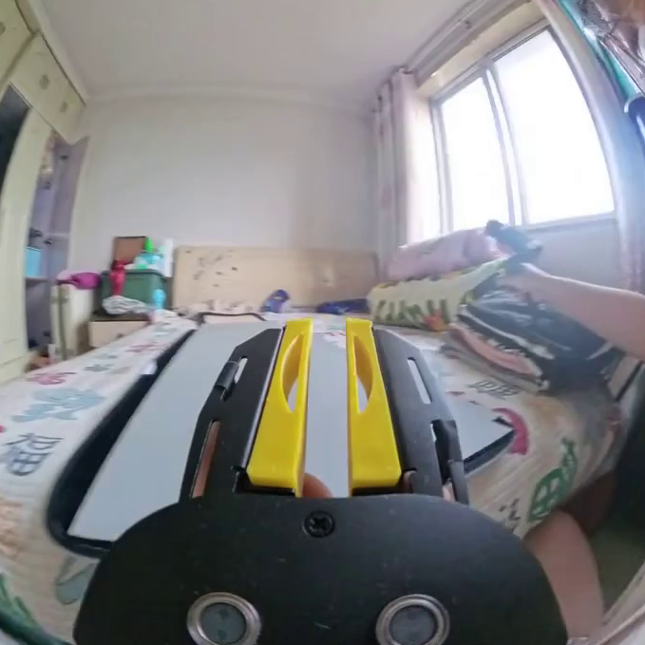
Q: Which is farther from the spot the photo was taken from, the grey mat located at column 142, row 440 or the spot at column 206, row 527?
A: The grey mat located at column 142, row 440
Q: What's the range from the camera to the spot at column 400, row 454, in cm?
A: 6.6 cm
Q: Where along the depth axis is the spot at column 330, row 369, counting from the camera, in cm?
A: 64.4 cm
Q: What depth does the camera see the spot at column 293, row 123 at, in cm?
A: 299.2 cm
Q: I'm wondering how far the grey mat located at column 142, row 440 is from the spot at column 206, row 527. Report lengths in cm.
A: 33.9 cm
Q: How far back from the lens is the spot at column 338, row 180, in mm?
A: 3280 mm
